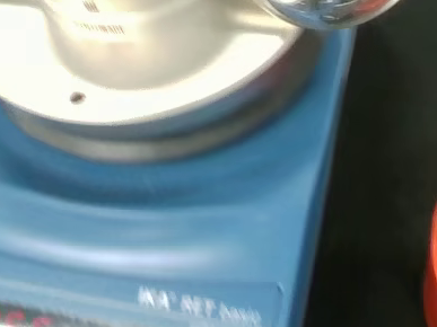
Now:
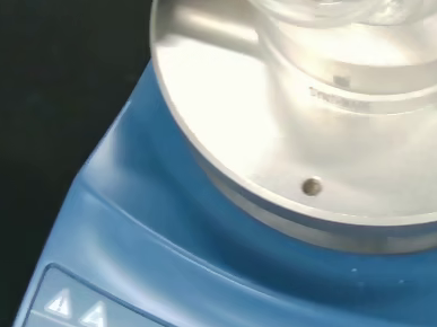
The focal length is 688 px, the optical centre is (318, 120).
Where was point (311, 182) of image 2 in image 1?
[76, 94]
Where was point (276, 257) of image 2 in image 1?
[73, 177]
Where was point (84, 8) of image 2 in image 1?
out of view
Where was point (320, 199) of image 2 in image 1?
[83, 106]
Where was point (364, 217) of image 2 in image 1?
[122, 114]
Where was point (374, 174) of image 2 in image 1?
[132, 82]
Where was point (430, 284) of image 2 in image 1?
[207, 180]
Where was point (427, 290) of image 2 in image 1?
[204, 184]
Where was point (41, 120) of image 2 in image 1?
out of view
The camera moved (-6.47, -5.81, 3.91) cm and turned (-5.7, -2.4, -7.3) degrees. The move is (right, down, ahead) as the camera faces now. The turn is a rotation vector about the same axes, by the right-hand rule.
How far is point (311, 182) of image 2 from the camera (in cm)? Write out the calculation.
Same point in image 1: (76, 94)
Lens distortion: small
Corrected for the turn = (76, 94) rotated by (5.7, 2.4, 7.3) degrees = (115, -3)
Disparity in x = 115 - 311 = -196 px
Pixels from centre = 115 - 318 = -203 px
Depth = (focal length * move right - pixels from centre * move ahead) / disparity = (688 * (-6.47) - (-203) * 3.91) / (-196) = (-4451.36 - (-793.73)) / (-196) = -3657.63 / (-196) = 18.7 cm
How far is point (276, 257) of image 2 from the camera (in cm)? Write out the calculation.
Same point in image 1: (73, 177)
Lens distortion: small
Corrected for the turn = (73, 177) rotated by (5.7, 2.4, 7.3) degrees = (104, 79)
Disparity in y = 79 - 257 = -178 px
Pixels from centre = 79 - 120 = -41 px
Depth = (focal length * move down - pixels from centre * move ahead) / disparity = (688 * (-5.81) - (-41) * 3.91) / (-178) = (-3997.28 - (-160.31)) / (-178) = -3836.97 / (-178) = 21.6 cm
